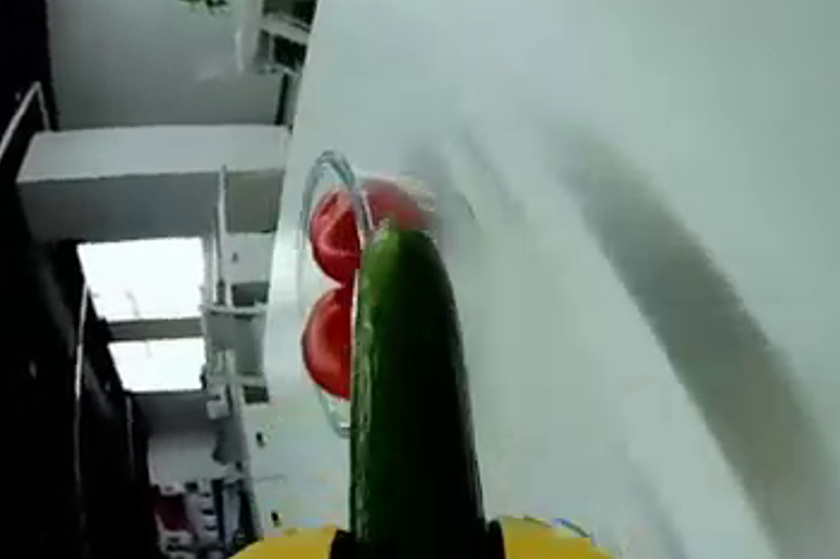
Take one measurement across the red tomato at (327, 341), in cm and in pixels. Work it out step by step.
Actual size: about 6.0 cm
Opposite edges: (327, 291), (327, 392)
Size in pixels = 392 - 291 = 101 px
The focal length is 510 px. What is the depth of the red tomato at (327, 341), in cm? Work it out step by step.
Distance from the camera = focal length * actual size / size in pixels = 510 * 6.0 / 101 = 30.3 cm
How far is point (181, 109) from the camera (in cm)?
445.1
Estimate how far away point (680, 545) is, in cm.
14.0
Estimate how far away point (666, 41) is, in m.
0.139
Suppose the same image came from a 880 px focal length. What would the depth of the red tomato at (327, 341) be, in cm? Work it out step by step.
Distance from the camera = focal length * actual size / size in pixels = 880 * 6.0 / 101 = 52.3 cm
